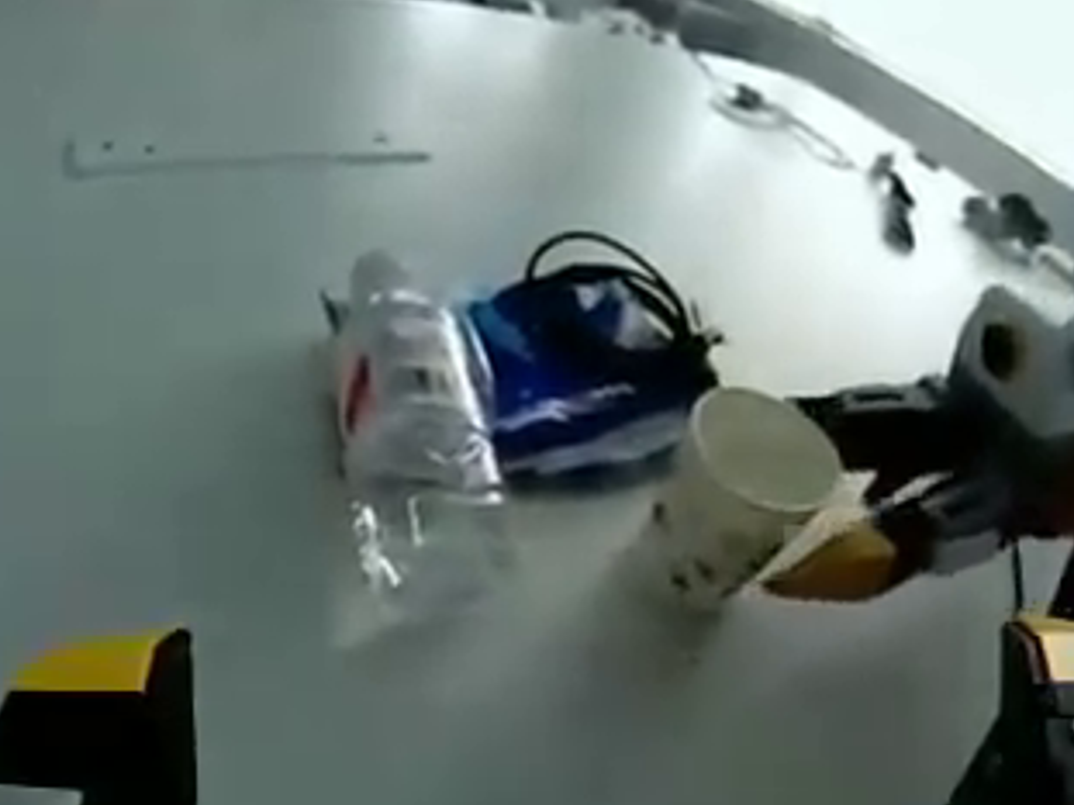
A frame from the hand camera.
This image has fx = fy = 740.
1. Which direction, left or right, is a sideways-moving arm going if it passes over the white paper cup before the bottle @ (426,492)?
left
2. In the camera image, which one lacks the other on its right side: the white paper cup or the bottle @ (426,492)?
the white paper cup
